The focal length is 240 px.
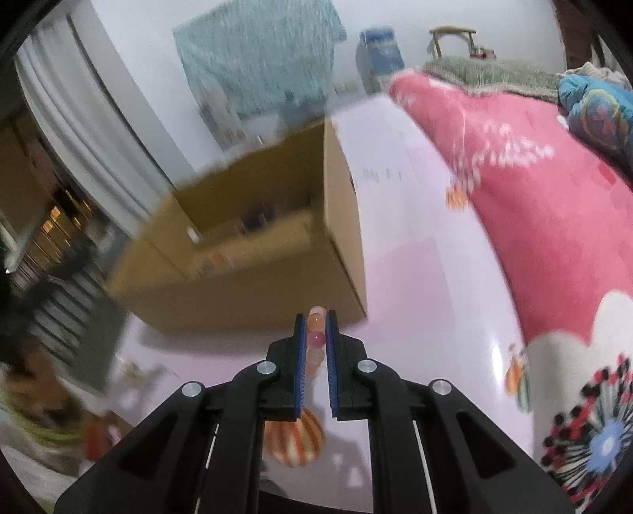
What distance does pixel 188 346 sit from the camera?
273 millimetres

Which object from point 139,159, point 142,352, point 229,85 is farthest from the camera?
point 229,85

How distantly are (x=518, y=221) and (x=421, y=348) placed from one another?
153 millimetres

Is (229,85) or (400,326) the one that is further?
(229,85)

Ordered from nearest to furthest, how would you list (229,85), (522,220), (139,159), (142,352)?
(522,220), (142,352), (139,159), (229,85)

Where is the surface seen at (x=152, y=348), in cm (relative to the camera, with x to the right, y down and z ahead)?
(-25.1, 13.5, 30.0)

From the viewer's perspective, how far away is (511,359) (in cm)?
12.0

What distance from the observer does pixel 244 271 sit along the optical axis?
15.4 cm

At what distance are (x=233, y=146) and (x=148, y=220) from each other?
1809 mm

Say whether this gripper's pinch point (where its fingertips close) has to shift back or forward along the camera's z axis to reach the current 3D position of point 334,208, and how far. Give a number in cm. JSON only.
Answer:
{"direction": "forward", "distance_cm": 3.2}

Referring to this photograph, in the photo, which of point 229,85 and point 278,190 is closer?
point 278,190

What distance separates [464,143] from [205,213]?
43.4 cm

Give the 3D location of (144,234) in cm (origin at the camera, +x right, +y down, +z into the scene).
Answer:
(-25.8, -4.2, 30.3)

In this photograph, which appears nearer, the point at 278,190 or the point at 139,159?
the point at 278,190

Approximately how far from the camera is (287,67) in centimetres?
145.3

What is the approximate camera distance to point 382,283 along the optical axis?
223mm

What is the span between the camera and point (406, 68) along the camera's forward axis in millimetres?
1362

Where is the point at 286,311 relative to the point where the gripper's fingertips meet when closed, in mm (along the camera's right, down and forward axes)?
(-24, 5, 70)

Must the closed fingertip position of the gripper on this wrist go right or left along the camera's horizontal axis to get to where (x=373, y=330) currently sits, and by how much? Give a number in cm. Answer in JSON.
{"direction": "right", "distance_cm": 5.0}

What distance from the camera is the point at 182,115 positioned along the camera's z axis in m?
1.47

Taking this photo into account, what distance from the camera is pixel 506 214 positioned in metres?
0.18

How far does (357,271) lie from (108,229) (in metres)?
1.82

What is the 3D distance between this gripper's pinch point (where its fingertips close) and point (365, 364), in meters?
0.05

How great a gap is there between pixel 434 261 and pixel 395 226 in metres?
0.07

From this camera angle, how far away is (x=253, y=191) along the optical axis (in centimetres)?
36.1

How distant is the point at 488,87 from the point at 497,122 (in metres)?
0.21

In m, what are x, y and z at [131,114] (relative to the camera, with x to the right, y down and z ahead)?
(-1.352, -1.086, 1.162)
